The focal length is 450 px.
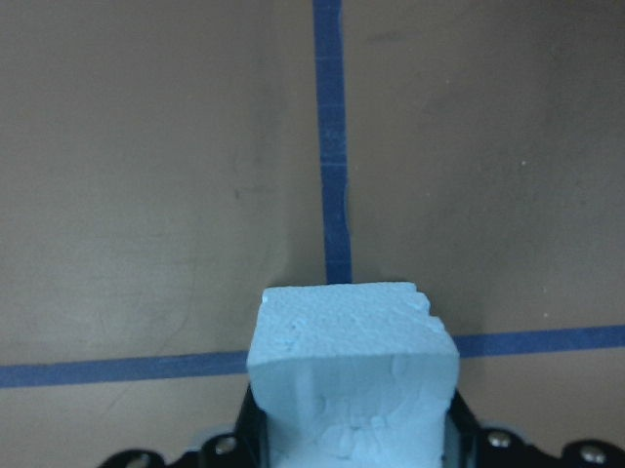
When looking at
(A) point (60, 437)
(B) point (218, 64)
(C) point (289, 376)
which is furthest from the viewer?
(A) point (60, 437)

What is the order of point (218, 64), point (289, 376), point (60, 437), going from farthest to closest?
point (60, 437)
point (218, 64)
point (289, 376)

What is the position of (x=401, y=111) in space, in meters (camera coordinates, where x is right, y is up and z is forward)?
(0.032, 0.045, 0.166)

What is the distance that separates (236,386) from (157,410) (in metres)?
0.035

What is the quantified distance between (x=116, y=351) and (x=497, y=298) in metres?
0.155

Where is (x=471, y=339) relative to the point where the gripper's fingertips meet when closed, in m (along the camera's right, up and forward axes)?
(0.052, 0.014, 0.026)

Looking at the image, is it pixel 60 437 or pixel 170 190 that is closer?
pixel 170 190

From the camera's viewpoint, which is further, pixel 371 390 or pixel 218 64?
pixel 218 64

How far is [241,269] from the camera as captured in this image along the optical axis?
17.7cm

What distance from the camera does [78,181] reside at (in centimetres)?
16.9

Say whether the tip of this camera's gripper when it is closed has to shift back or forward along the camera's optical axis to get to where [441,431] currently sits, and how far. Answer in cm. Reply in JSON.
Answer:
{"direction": "back", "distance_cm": 3.6}

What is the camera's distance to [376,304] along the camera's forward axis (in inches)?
6.13

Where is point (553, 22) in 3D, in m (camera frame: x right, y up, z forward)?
(0.085, 0.075, 0.161)

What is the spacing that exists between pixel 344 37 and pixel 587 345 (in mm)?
157

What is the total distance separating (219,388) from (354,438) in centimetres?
8.1

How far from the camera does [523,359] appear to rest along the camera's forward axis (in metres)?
0.188

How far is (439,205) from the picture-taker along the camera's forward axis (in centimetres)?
17.4

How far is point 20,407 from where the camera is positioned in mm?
187

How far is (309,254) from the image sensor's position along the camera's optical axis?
6.96 inches

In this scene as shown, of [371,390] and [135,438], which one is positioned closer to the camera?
[371,390]

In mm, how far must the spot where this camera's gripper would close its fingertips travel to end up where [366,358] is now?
46

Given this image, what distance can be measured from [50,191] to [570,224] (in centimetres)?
19.9

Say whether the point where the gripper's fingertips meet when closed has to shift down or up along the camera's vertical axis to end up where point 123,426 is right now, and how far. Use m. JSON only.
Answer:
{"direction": "down", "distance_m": 0.023}

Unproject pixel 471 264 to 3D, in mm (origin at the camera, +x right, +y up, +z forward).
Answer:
(62, -12, 179)

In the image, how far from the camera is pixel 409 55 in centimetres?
16.2

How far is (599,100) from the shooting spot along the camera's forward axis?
0.549 feet

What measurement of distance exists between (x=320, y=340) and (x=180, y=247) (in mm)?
74
